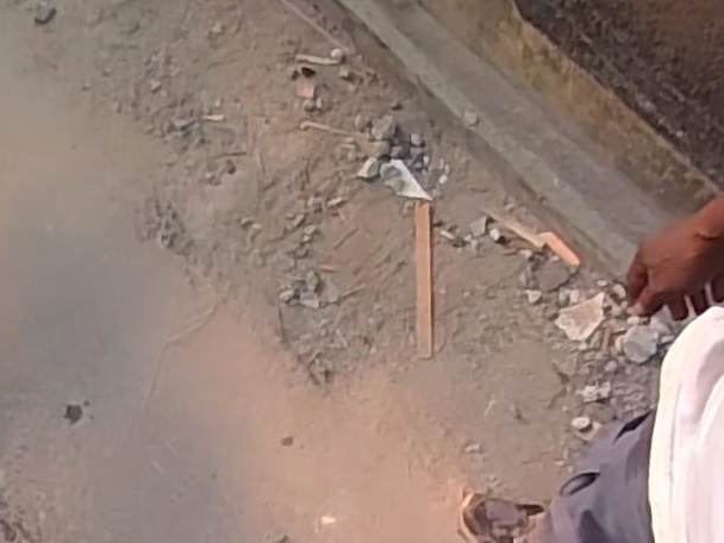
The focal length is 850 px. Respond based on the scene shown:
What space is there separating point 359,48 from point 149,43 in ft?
1.42

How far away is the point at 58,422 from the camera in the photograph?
1.45 m

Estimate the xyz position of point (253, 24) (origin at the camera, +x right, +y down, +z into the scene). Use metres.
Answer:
(-0.226, -0.515, 1.791)

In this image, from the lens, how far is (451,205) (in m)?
1.62

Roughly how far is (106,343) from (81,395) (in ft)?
0.32

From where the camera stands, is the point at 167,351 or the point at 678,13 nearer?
the point at 678,13

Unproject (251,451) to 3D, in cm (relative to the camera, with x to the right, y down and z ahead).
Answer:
(-18.2, 29.9, 142.7)

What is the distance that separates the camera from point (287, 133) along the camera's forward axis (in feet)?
5.59

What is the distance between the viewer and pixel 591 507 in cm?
92.2

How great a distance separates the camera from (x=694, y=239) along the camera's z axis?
68.7cm

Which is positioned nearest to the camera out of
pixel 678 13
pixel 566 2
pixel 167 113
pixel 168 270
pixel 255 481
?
pixel 678 13

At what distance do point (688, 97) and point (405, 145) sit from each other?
2.040 feet

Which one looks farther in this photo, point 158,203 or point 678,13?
point 158,203

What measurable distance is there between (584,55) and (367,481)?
0.76 meters

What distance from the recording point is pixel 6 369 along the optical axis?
147.0 centimetres

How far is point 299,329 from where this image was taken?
1.54 metres

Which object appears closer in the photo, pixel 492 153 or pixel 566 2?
pixel 566 2

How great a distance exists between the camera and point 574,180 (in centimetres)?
149.8

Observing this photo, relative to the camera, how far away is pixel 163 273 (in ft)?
5.07

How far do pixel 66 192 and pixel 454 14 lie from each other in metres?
0.78

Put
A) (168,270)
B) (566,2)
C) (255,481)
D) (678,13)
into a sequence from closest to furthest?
(678,13), (566,2), (255,481), (168,270)

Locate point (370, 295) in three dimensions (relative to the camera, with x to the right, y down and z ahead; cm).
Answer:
(1.7, 4.5, 157.1)

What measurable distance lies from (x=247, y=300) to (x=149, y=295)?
0.560 feet
